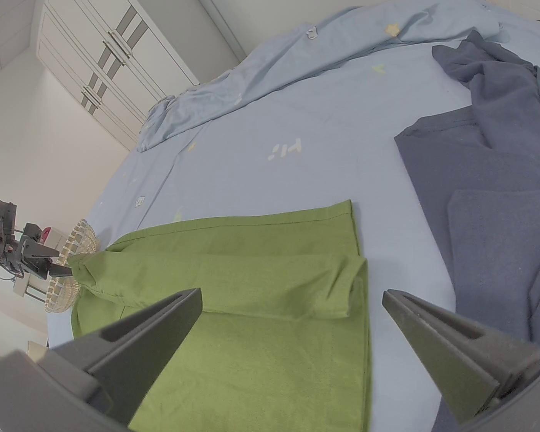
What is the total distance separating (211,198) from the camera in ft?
0.946

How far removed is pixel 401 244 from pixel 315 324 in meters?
0.086

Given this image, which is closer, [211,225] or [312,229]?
[312,229]

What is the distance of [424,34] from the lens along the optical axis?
0.727 ft

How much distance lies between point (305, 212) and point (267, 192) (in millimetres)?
63

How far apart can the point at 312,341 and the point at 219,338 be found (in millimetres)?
83

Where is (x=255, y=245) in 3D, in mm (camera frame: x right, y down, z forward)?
(-14, 29, 195)

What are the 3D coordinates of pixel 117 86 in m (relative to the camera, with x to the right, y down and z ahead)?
(-1.240, -0.975, 1.169)

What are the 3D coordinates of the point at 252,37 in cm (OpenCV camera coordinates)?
(-15.7, -126.1, 109.3)

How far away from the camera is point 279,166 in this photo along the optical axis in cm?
24.7

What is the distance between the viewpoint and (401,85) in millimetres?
210

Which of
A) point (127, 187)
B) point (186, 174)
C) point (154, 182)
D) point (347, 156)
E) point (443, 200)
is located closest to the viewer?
point (443, 200)

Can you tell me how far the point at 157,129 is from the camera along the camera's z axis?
759 mm

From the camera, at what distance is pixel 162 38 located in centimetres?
78.8

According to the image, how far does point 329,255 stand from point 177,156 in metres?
0.477

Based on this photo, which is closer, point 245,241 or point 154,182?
point 245,241

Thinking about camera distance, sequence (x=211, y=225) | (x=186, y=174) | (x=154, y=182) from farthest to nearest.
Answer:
(x=154, y=182) → (x=186, y=174) → (x=211, y=225)

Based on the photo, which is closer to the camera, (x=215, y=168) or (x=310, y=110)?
(x=310, y=110)

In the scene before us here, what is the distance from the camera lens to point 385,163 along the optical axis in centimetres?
16.9

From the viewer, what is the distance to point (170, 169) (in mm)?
448

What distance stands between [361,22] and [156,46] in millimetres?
1173

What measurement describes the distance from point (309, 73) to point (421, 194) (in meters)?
0.365

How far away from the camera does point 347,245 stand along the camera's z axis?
148mm
